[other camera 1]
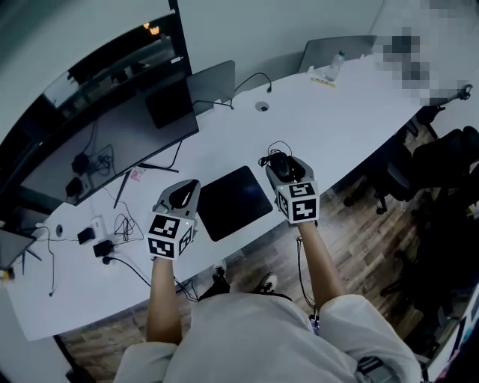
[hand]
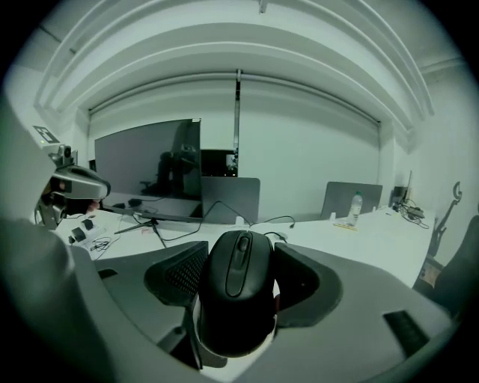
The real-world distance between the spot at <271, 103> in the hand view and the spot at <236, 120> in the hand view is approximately 306 mm.
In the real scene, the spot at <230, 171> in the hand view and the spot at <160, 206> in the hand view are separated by 527 mm, point to point.
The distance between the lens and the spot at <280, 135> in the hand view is 763 mm.
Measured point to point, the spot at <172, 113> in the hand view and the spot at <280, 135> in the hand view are 833 mm apart.
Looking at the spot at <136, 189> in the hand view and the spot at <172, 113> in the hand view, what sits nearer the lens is the spot at <136, 189> in the hand view.
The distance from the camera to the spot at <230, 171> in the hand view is 816 mm.
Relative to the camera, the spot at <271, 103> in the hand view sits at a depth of 713 mm.
